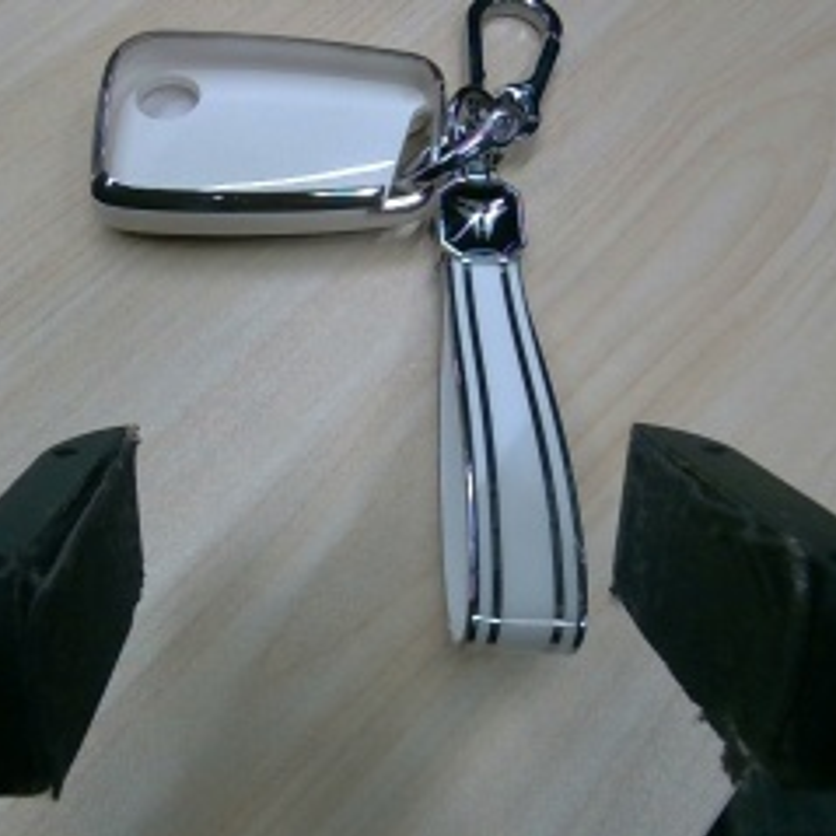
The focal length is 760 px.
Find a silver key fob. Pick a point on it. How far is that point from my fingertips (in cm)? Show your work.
Where the fingertips would meet: at (386, 470), depth ≈ 11.4 cm
Silver key fob: at (264, 131), depth ≈ 14.5 cm
Forward = object depth - fingertip depth = 14.5 - 11.4 = 3.1 cm
Right of the fingertips ≈ -2.1 cm
Down from the fingertips ≈ -6.3 cm
Distance = √(forward² + right² + down²) = √(3.1² + (-2.1)² + (-6.3)²) = 7.3 cm
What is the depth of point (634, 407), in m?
0.14
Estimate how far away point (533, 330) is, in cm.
13.5
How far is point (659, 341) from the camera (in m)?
0.15
